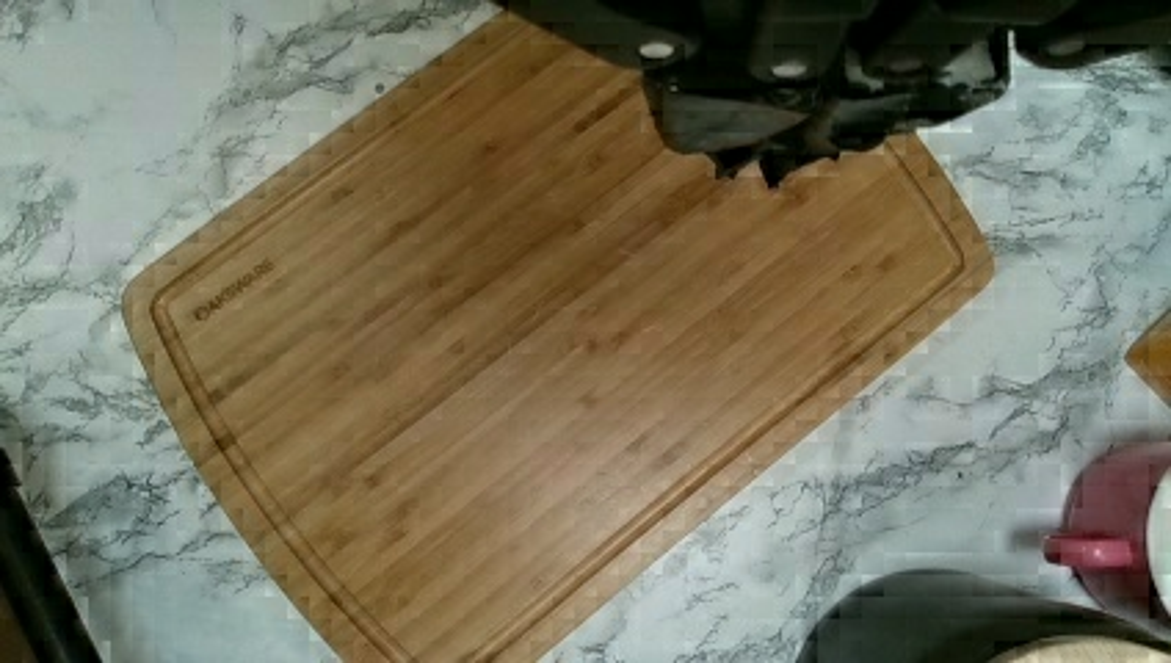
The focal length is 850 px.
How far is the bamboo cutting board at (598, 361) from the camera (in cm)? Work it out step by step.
Physical size: about 29.3 cm
Opposite edges: (398, 90), (709, 512)
Apparent size = sqrt((709 - 398)^2 + (512 - 90)^2) = 524 px
Distance from the camera = focal length * physical size / apparent size = 850 * 29.3 / 524 = 47.5 cm
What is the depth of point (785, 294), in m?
0.467
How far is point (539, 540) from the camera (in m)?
0.444
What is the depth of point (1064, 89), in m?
0.506
